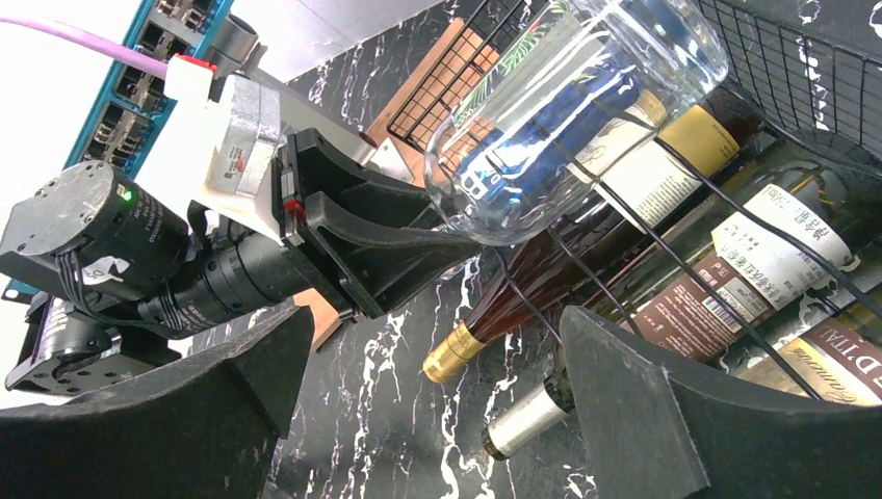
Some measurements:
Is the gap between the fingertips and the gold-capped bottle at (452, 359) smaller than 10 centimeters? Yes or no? No
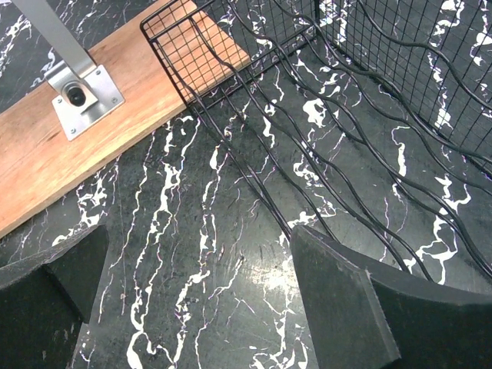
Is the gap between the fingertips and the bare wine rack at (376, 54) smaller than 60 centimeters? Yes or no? Yes
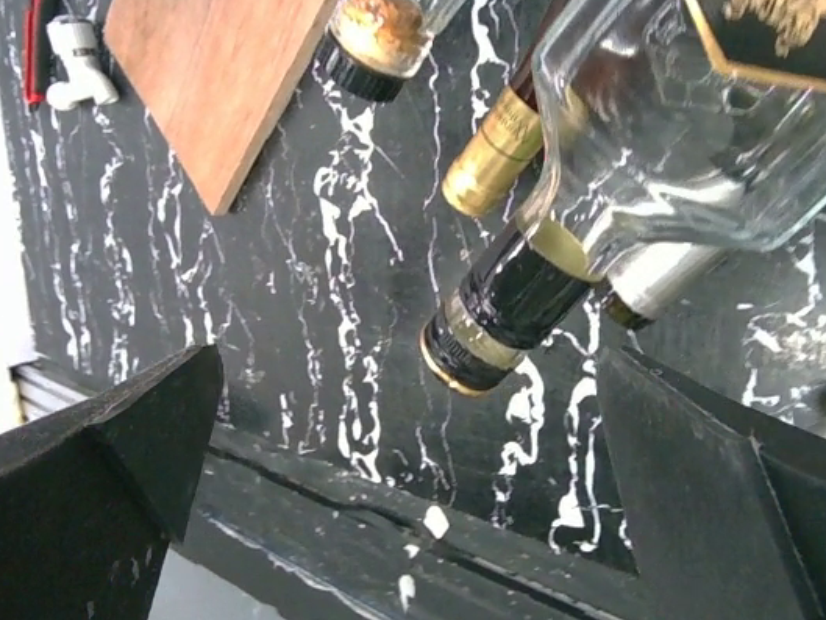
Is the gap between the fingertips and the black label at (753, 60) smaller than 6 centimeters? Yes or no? No
